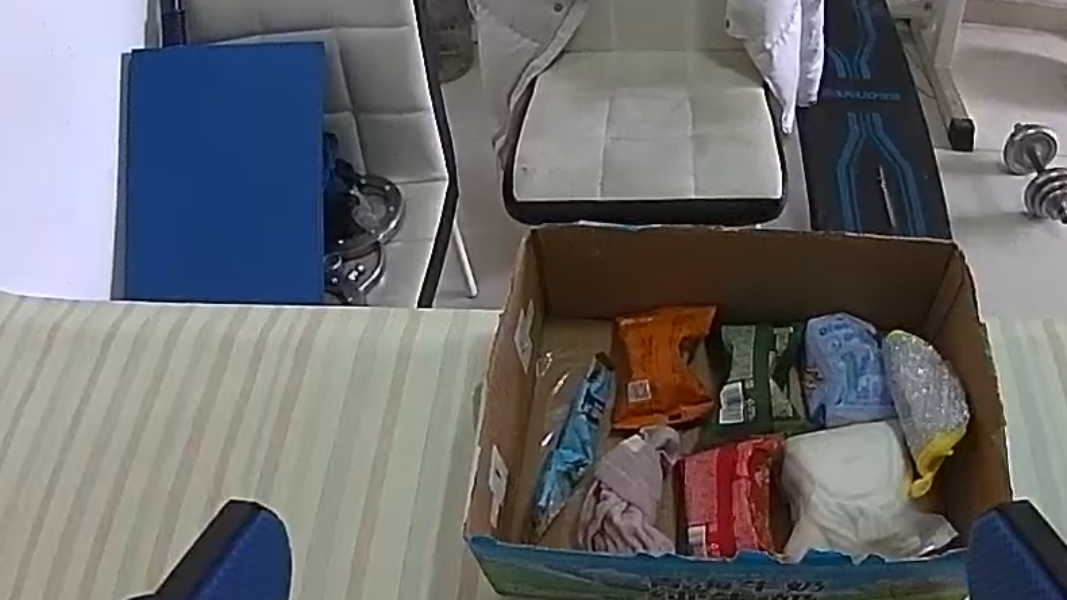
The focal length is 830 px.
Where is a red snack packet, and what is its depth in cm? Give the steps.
Position in the image: (720, 481)
Opposite edges: (681, 500), (770, 495)
Span in the image = sqrt((770 - 681)^2 + (500 - 495)^2) = 89 px
Real span ≈ 6.1 cm
Depth = focal length * real span / span in the image = 830 * 6.1 / 89 = 56.9 cm
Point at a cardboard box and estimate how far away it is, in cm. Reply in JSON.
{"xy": [577, 275], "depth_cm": 65.6}
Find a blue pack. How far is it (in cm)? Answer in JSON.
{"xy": [847, 384], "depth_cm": 59.3}
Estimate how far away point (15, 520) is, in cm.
55.0
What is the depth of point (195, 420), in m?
0.629
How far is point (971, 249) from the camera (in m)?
1.685
